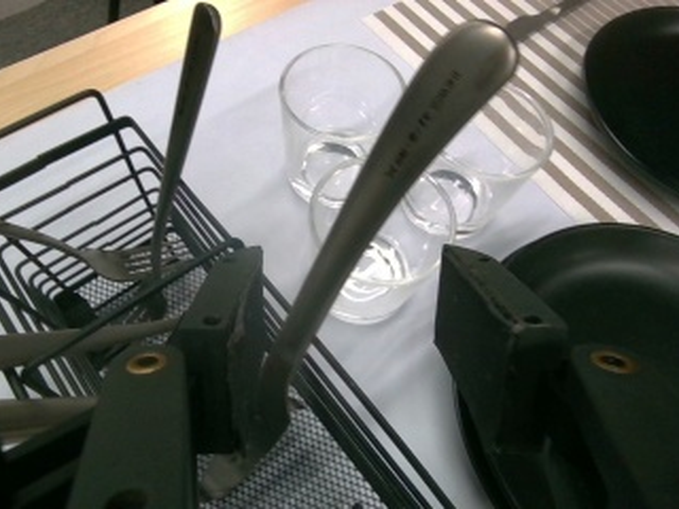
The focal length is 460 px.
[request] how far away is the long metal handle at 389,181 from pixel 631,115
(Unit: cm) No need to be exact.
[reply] Around 36 centimetres, point to point.
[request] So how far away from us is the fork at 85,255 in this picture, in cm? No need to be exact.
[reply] Around 22 centimetres.
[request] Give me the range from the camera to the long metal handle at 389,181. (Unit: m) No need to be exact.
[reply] Around 0.12 metres.
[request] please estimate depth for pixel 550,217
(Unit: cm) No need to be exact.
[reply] Roughly 34 centimetres from the viewpoint.
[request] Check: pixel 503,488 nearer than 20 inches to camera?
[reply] yep
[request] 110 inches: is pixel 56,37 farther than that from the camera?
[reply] nope
